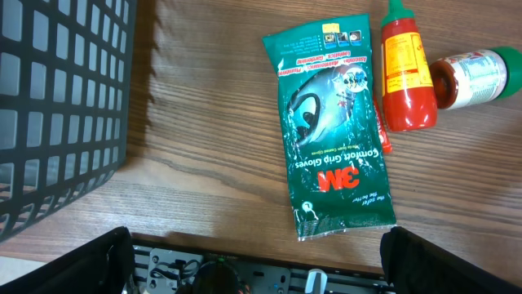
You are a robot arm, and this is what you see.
Aiming the end effector at the packet near (320, 52) requires, in the camera image, a move up.
The side-to-side move that centers the gripper on the packet near (320, 52) is 7.5 centimetres to the right.
The distance separating the bottle near (409, 93) from the fingertips is 30.6 centimetres.
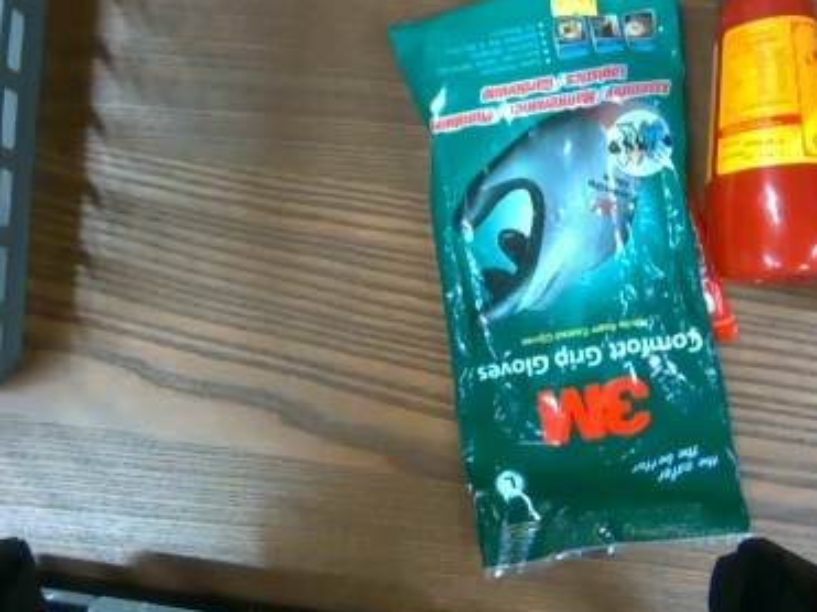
Aiming the end effector at the mint-green packet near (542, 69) requires, in the camera image, a move up.
The side-to-side move that centers the gripper on the bottle near (776, 183) is 17.6 centimetres to the right.
